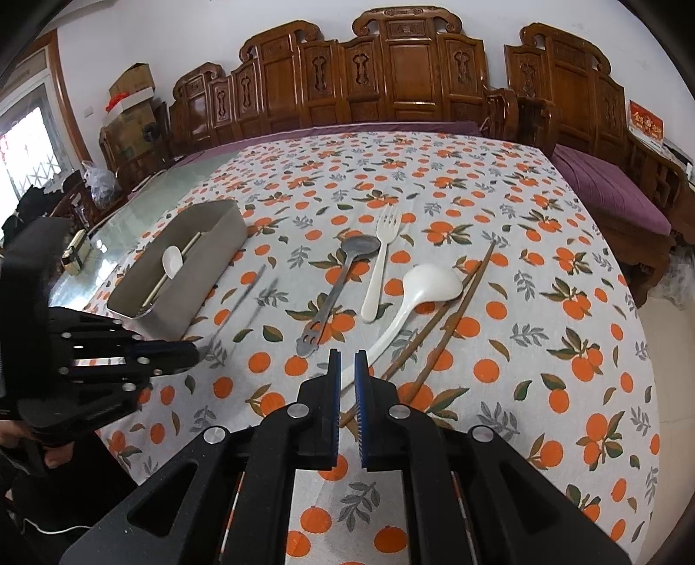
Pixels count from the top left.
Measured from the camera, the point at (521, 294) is 9 inches away.
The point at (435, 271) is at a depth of 9 inches.
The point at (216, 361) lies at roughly 9 inches from the camera.
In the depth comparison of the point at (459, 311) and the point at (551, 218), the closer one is the point at (459, 311).
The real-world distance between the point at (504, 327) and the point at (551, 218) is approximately 9 inches.
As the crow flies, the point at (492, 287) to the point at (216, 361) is 11 inches.
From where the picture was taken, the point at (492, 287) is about 9 inches away.
